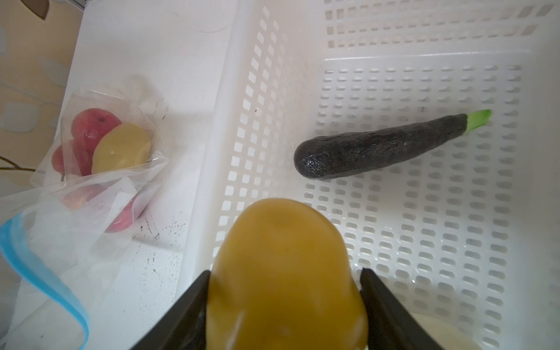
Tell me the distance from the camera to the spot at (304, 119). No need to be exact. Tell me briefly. 22 centimeters or so.
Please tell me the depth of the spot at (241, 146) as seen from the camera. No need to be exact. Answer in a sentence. The spot at (241, 146) sits about 15 centimeters away.
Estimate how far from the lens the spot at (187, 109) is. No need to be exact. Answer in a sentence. It's roughly 30 centimeters from the lens.
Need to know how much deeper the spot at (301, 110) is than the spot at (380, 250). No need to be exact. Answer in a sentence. The gap is 3 centimeters.
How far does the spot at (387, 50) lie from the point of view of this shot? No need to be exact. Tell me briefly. Close to 19 centimeters.
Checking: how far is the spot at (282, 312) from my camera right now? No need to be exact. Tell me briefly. Estimated at 7 centimeters.
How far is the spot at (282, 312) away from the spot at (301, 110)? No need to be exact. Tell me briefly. About 18 centimeters.
